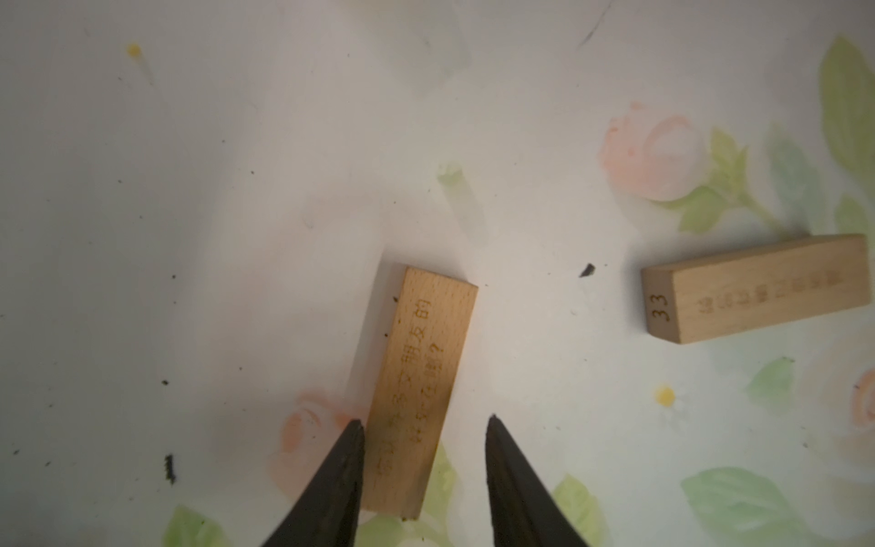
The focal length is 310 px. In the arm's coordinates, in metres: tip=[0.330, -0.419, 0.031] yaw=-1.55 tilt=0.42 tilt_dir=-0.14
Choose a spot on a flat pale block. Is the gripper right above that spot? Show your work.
Flat pale block: pixel (421, 365)
Going straight down, the gripper lands at: (426, 427)
Gap right in the picture: about -0.002 m
Gap up in the picture: about 0.019 m
Picture right, in the arm's axes = (cos(yaw), sin(yaw)) = (cos(-1.55), sin(-1.55)) = (0.021, -1.000)
Picture up, in the arm's axes = (-sin(yaw), cos(yaw)) = (1.000, 0.021)
Move = gap right * picture right + gap up * picture up = -0.002 * (0.021, -1.000) + 0.019 * (1.000, 0.021) = (0.019, 0.002) m
Target = tip + move = (0.330, -0.419) + (0.019, 0.002) = (0.349, -0.417) m
Length of the move = sqrt(0.019^2 + 0.002^2) = 0.019 m
Lined up (within 0.02 m)? 0.019 < 0.02, so yes
